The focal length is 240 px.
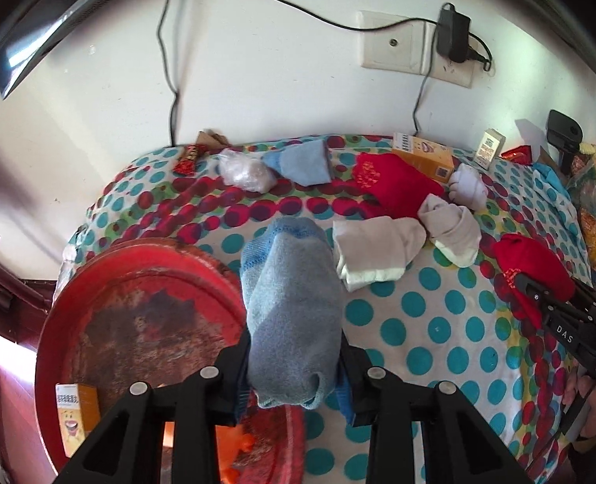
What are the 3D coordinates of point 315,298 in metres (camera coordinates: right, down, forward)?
(0.007, 0.022, 0.093)

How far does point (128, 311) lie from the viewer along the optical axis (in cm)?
20.1

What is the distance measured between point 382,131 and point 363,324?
0.292m

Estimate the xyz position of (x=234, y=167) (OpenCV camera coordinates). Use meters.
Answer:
(-0.071, -0.086, 0.258)

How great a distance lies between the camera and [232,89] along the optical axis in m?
0.276

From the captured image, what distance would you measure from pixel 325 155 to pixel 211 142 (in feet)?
0.643

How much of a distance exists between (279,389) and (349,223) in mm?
145

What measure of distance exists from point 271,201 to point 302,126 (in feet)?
0.478

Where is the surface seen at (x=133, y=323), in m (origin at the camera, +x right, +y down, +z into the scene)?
(-0.169, 0.080, 0.193)

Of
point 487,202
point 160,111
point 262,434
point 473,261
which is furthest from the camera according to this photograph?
point 160,111

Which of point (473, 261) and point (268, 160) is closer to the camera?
point (473, 261)

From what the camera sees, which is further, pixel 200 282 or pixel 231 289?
pixel 200 282

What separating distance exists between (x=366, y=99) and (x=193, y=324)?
1.144ft

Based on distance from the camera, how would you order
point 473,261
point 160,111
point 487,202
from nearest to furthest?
point 473,261
point 487,202
point 160,111

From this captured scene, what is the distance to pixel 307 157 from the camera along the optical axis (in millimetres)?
249

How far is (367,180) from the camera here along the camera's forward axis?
236 mm

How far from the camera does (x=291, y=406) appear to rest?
118 mm

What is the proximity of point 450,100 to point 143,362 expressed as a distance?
1.668ft

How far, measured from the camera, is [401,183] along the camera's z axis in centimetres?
21.1

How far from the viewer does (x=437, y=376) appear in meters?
0.150

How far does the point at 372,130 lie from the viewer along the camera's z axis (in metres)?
0.331

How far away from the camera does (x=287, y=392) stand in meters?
0.072

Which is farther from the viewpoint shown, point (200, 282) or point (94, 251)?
point (94, 251)
